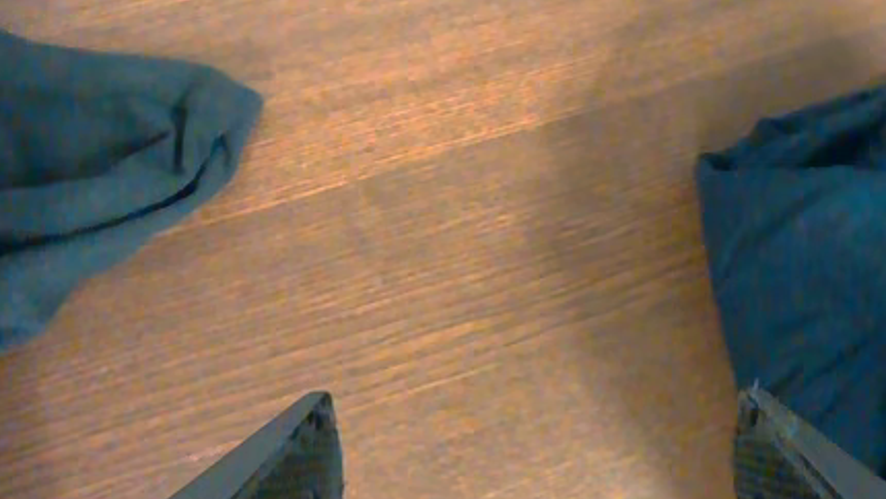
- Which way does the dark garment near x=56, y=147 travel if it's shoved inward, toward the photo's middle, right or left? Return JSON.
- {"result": "right"}
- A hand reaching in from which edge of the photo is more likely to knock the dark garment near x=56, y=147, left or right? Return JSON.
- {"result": "left"}
